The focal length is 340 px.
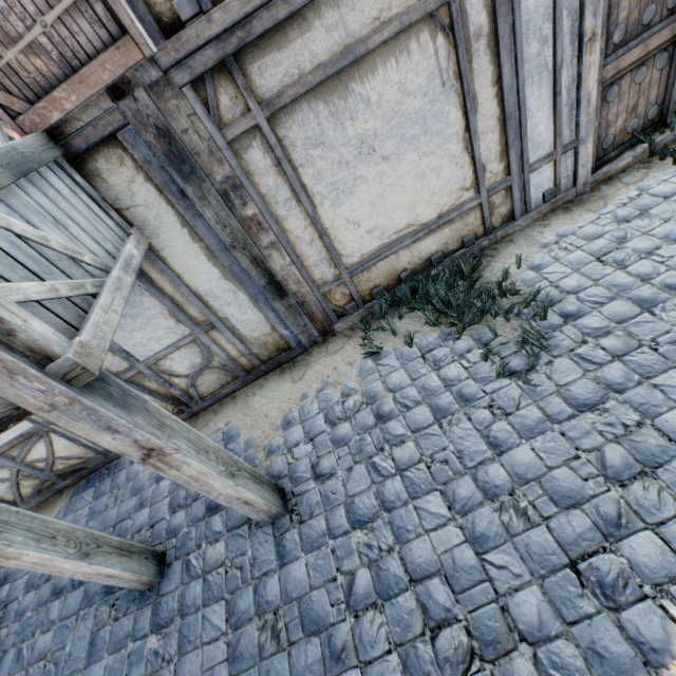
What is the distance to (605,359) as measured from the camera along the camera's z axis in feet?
9.07

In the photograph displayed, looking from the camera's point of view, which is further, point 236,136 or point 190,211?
point 190,211

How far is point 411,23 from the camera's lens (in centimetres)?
269

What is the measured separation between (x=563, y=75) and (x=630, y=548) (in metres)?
4.03

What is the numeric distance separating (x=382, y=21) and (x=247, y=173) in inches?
62.6

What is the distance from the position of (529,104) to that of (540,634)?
433 cm

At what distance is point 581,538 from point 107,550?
3599 mm

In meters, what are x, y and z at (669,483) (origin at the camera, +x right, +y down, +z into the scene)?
(2.08, 0.91, 2.12)

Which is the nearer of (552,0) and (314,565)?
(314,565)

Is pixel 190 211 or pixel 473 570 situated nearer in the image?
pixel 473 570

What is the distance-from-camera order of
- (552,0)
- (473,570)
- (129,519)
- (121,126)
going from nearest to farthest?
(473,570) → (121,126) → (552,0) → (129,519)

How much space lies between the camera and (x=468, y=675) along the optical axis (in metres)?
1.96

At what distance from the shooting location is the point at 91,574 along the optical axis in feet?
9.14

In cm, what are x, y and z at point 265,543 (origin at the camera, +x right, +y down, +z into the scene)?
(-64, 182, 299)

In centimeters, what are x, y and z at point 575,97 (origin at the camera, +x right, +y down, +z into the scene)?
(241, -245, 344)

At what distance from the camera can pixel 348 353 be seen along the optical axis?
13.4ft

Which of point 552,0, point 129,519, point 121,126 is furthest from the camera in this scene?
point 129,519

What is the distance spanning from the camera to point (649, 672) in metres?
1.71

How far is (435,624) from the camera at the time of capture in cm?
217

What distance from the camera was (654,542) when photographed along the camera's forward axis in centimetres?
199

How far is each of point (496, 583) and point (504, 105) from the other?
4019 mm

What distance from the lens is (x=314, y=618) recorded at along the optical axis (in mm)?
2473

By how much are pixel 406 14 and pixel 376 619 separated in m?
4.48
